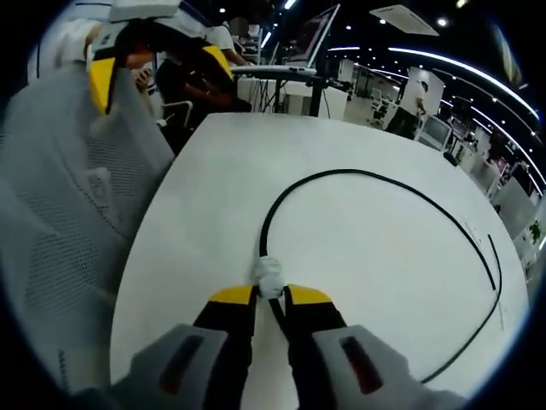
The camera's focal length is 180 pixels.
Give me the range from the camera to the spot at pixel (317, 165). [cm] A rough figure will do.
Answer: 28
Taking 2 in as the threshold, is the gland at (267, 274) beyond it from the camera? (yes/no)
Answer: yes
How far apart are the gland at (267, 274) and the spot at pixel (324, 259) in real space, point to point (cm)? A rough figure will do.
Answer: 6
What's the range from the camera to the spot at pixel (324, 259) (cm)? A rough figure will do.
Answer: 16
